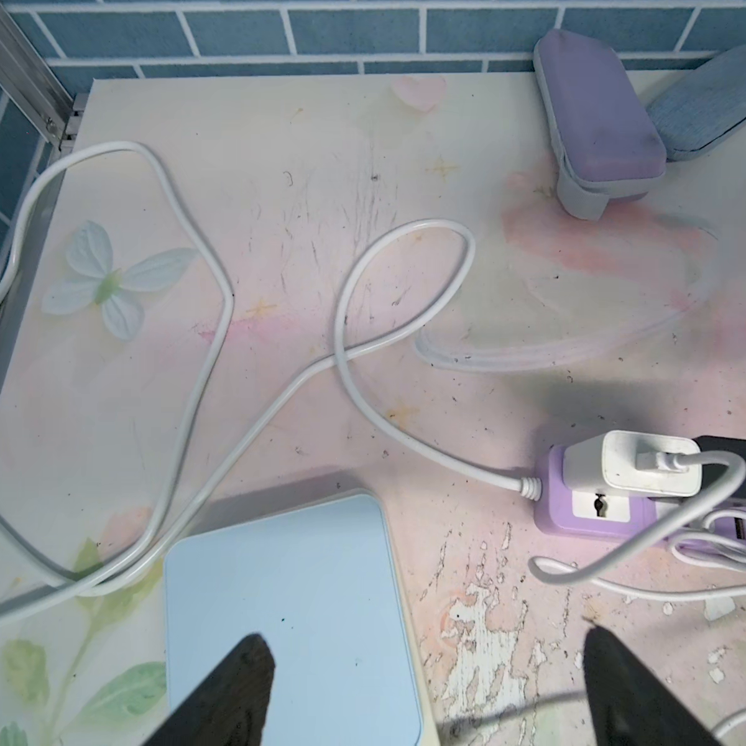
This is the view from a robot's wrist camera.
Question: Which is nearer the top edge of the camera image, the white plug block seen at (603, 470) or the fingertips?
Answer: the white plug block seen at (603, 470)

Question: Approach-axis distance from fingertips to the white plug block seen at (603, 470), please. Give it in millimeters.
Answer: ~98 mm

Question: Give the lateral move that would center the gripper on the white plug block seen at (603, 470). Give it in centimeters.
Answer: 8.3 cm right

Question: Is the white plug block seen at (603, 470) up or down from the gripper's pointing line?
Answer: down

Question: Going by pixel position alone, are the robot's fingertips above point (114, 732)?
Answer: yes

